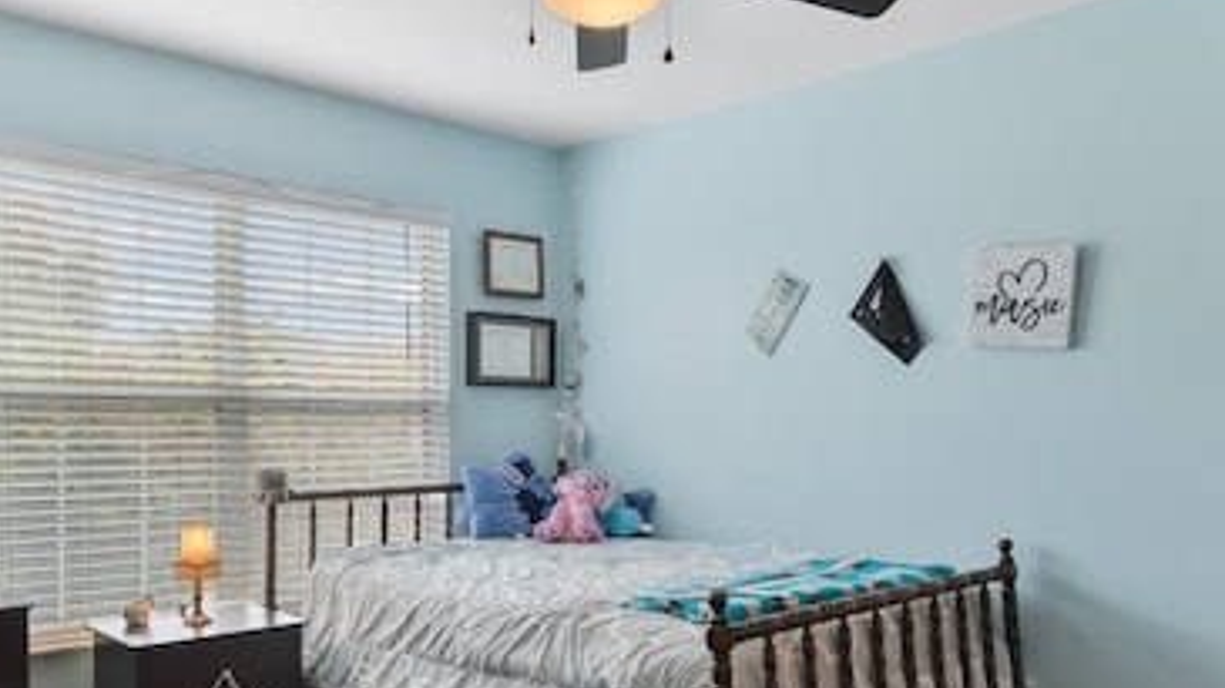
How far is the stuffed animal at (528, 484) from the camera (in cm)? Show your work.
Opposite edges: (512, 452), (542, 520)
Physical span ≈ 28.5 cm
Span in pixels = √((542 - 512)² + (520 - 452)²) = 74 px
Focal length ≈ 1060 px
Depth = focal length × physical span / span in pixels = 1060 × 28.5 / 74 = 408.2 cm
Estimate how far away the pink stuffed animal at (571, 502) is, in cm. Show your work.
Opposite edges: (532, 532), (605, 532)
Physical span ≈ 26.7 cm
Span in pixels = 605 - 532 = 73 px
Depth = focal length × physical span / span in pixels = 1060 × 26.7 / 73 = 387.7 cm
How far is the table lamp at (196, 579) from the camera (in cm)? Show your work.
Opposite edges: (196, 521), (196, 628)
Physical span ≈ 32.2 cm
Span in pixels = 628 - 521 = 107 px
Depth = focal length × physical span / span in pixels = 1060 × 32.2 / 107 = 319.0 cm
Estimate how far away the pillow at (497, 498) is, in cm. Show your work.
Opposite edges: (496, 466), (496, 539)
Physical span ≈ 27.5 cm
Span in pixels = 539 - 466 = 73 px
Depth = focal length × physical span / span in pixels = 1060 × 27.5 / 73 = 399.3 cm
